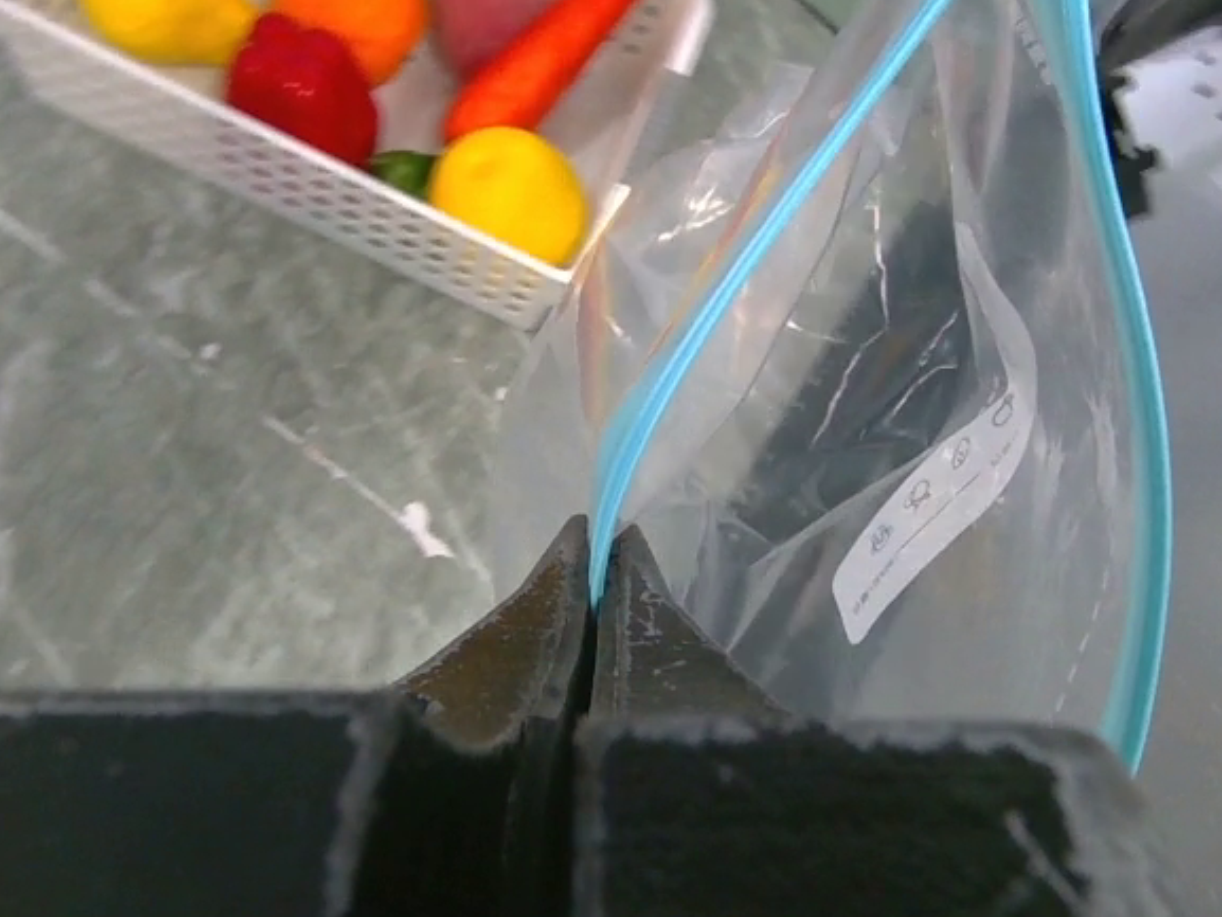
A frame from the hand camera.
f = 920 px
> Name the side of the red pepper near (295,85) where the lemon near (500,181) is, right or left.
right
> Suppose something hits the lemon on the side opposite the red pepper near (295,85). Does the lemon move right or left in the image?
left
